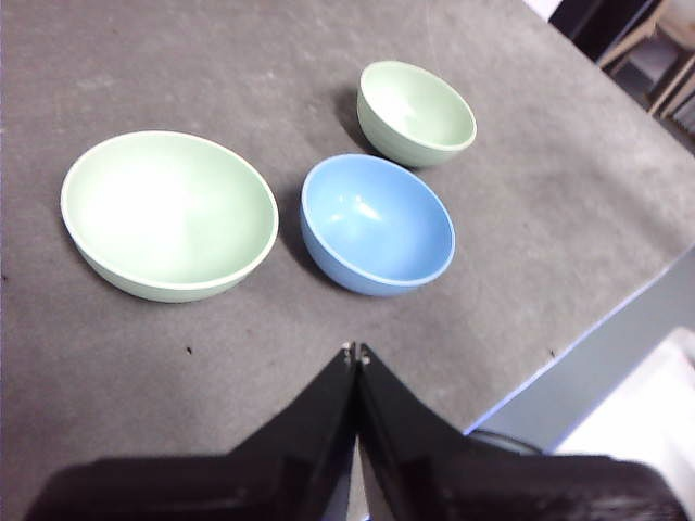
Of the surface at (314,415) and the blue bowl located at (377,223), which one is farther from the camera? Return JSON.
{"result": "blue bowl located at (377,223)"}
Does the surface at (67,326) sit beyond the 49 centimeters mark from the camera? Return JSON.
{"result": false}
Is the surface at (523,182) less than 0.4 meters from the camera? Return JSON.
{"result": false}
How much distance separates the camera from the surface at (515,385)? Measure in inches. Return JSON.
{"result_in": 16.9}
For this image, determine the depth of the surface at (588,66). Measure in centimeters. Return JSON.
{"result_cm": 94.2}
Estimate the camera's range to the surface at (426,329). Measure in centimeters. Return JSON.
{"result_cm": 42.9}
